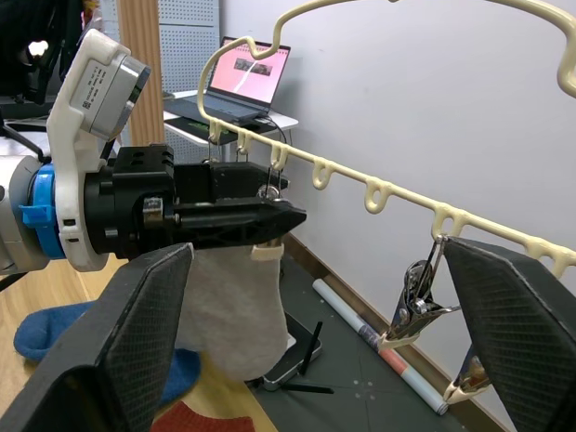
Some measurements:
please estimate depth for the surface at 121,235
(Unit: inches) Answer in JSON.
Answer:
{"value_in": 6.9}
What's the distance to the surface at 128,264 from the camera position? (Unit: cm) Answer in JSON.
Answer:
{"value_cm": 8.3}
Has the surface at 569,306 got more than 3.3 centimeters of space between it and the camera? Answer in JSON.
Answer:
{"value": true}
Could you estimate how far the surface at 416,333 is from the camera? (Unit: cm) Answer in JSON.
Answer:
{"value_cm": 18.8}
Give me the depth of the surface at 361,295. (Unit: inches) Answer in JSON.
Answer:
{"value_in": 48.6}
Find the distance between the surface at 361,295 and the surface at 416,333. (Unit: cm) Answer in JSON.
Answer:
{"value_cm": 108.4}
